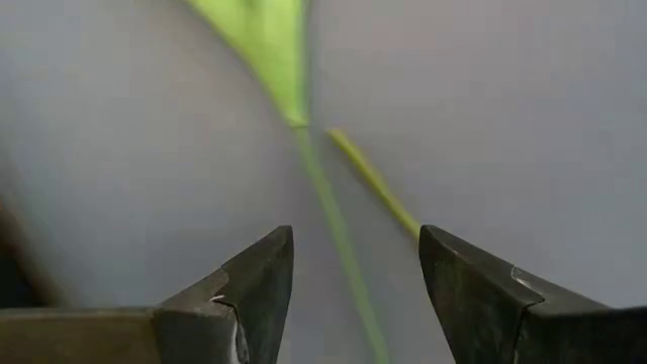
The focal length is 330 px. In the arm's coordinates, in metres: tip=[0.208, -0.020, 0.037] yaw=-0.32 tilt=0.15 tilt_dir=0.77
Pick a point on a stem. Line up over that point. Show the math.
Stem: pixel (329, 218)
Where the gripper would land: (341, 205)
Error right in the image ≈ -0.006 m
Error up in the image ≈ -0.007 m
Image right, in the arm's axes = (cos(yaw), sin(yaw)) = (cos(-0.32), sin(-0.32)) = (0.949, -0.315)
Image up, in the arm's axes = (-sin(yaw), cos(yaw)) = (0.315, 0.949)
Move = error right × image right + error up × image up = -0.006 × (0.949, -0.315) + (-0.007) × (0.315, 0.949) = (-0.008, -0.005) m
Target = tip + move = (0.208, -0.020) + (-0.008, -0.005) = (0.200, -0.025) m
Length of the move = √((-0.008)² + (-0.005)²) = 0.009 m
Lined up before moving (within 0.02 m)? 0.009 < 0.02, so yes
